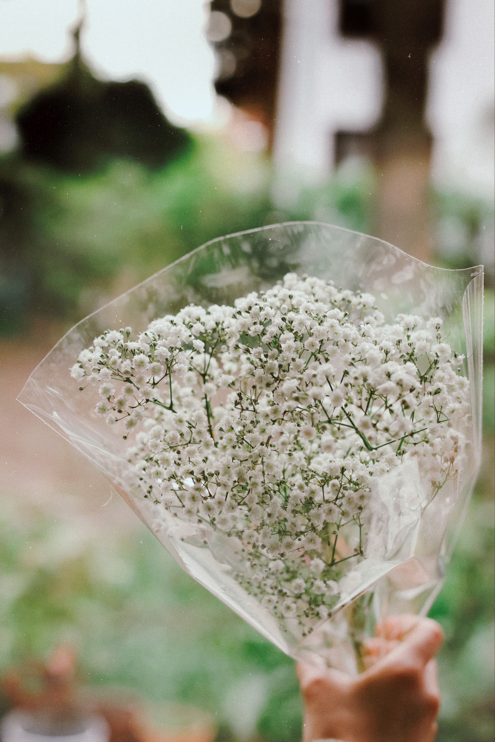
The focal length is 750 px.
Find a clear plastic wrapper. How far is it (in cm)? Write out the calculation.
Location: (319, 438)
Edges: (119, 297), (449, 549)
Apparent size = √((449 − 119)² + (549 − 297)²) = 415 px
Actual size ≈ 31.0 cm
Depth = focal length × actual size ÷ apparent size = 750 × 31.0 ÷ 415 = 56.0 cm
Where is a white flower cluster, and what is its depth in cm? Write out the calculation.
Location: (282, 425)
Edges: (80, 387), (463, 443)
Apparent size = √((463 − 80)² + (443 − 387)²) = 387 px
Actual size ≈ 28.0 cm
Depth = focal length × actual size ÷ apparent size = 750 × 28.0 ÷ 387 = 54.3 cm
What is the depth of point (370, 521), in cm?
55.7
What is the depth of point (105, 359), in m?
0.547
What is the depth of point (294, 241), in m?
0.647
